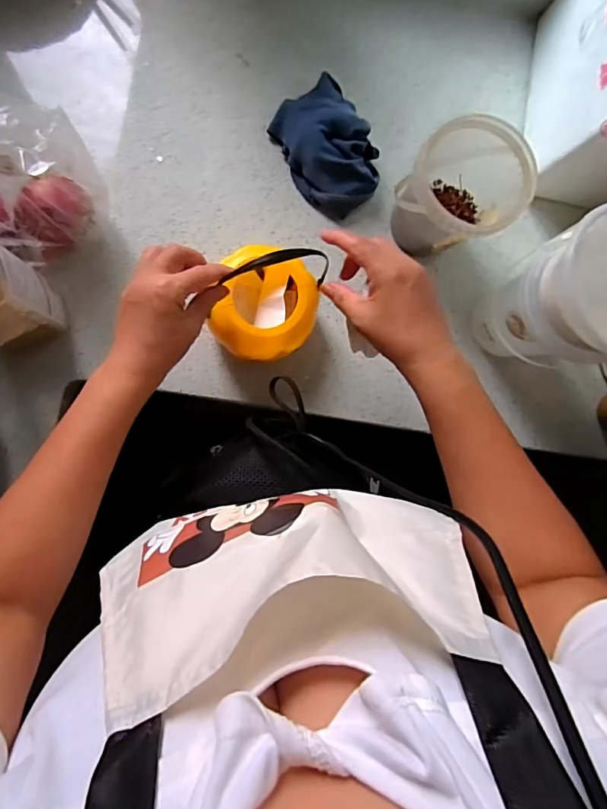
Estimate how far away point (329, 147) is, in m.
0.548
